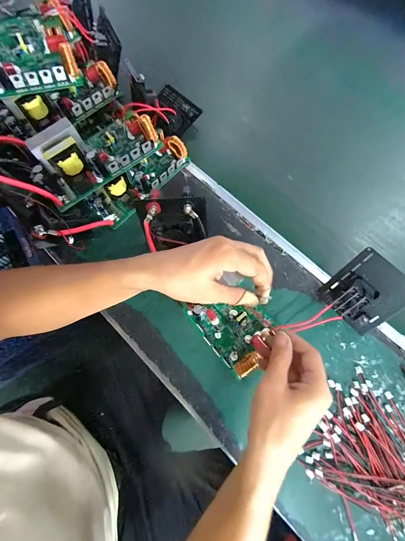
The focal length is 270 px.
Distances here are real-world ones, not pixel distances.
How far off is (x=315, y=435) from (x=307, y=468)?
4.0 cm

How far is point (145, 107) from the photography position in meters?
0.443

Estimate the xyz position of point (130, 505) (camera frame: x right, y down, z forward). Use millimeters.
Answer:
(-125, 406, 457)

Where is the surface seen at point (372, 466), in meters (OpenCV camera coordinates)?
(0.207, 0.240, 0.324)

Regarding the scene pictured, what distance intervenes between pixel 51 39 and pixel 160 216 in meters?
0.319

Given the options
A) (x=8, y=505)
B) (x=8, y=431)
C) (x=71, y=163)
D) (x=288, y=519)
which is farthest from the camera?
(x=71, y=163)

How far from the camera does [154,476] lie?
48.2cm

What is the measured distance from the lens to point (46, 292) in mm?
312

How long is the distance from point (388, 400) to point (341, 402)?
0.064 meters

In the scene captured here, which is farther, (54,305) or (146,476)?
(146,476)

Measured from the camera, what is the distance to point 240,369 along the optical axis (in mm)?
343

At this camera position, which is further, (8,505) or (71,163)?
(71,163)

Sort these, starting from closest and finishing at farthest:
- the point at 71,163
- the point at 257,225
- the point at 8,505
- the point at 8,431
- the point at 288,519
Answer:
the point at 8,505, the point at 8,431, the point at 288,519, the point at 71,163, the point at 257,225

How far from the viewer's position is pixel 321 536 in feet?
1.036

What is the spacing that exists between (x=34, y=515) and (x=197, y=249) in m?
0.311

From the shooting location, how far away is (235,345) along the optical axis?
381 mm

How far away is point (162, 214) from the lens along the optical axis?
1.231 feet

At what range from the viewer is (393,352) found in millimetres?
380

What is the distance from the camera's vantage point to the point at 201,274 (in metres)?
0.268

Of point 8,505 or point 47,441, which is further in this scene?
point 47,441

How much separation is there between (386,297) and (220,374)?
24.4 cm

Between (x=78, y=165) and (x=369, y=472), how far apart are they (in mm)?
563

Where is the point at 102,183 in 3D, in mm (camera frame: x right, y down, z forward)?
(-153, -133, 410)
